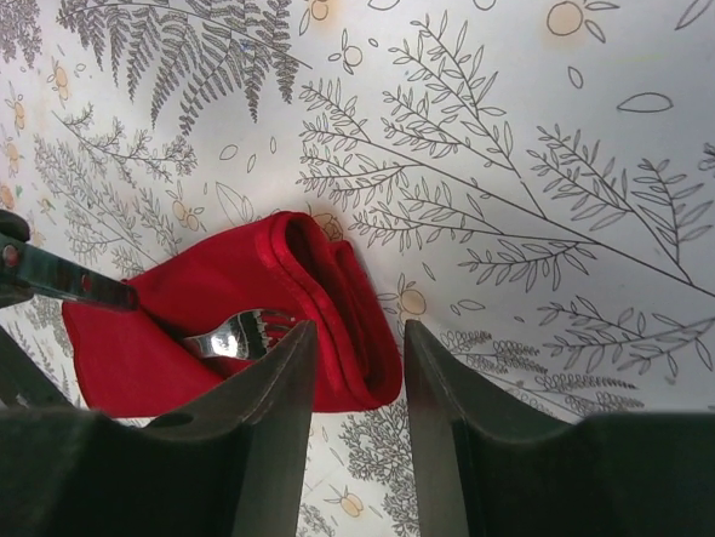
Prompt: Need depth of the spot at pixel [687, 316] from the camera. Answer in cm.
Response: Around 12.4 centimeters.

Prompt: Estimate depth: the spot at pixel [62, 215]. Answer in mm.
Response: 302 millimeters or so.

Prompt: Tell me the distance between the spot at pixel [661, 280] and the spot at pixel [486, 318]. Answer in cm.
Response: Roughly 5.2 centimeters.

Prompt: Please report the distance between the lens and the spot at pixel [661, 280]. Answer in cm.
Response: Roughly 12.5 centimeters.

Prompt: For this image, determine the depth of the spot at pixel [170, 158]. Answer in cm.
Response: 22.4 centimeters, roughly.

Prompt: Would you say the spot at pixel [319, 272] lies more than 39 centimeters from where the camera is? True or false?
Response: False.

